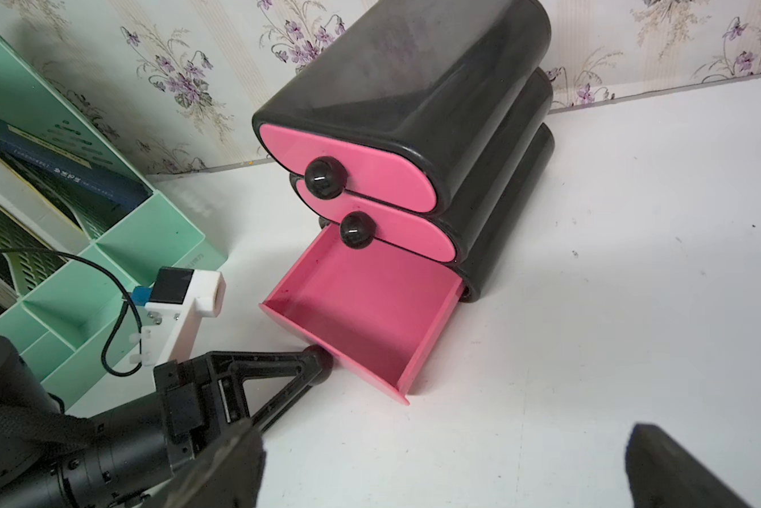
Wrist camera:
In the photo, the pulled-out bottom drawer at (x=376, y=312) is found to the left of the gripper.
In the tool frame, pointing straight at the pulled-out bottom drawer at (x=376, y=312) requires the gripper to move down.
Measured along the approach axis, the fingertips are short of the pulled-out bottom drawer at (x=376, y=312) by 9.5 inches.
